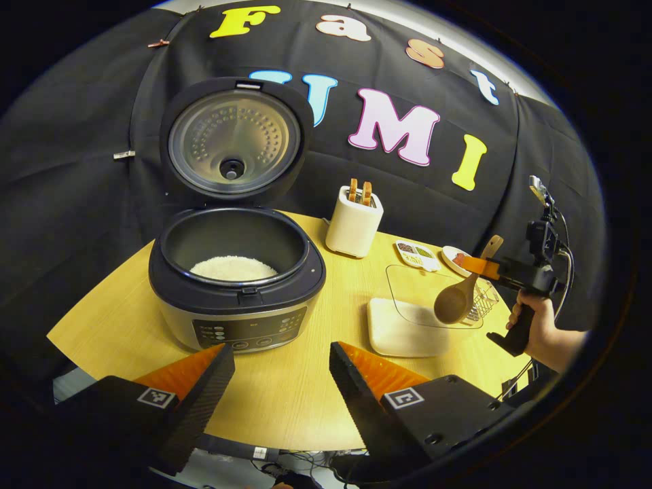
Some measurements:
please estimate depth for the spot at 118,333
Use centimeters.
18.4
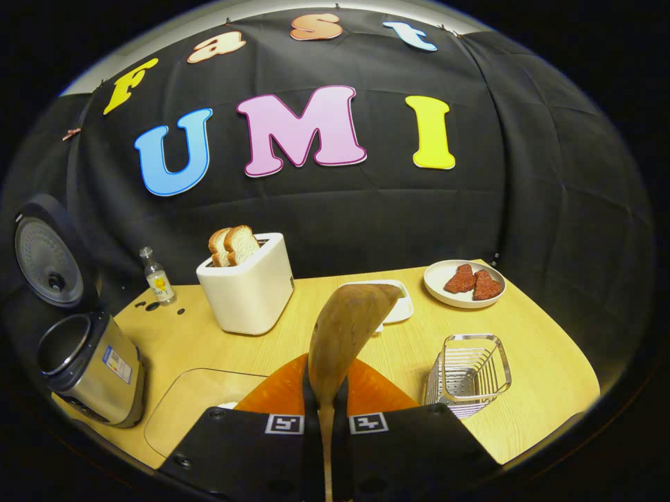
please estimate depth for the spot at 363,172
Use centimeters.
62.1
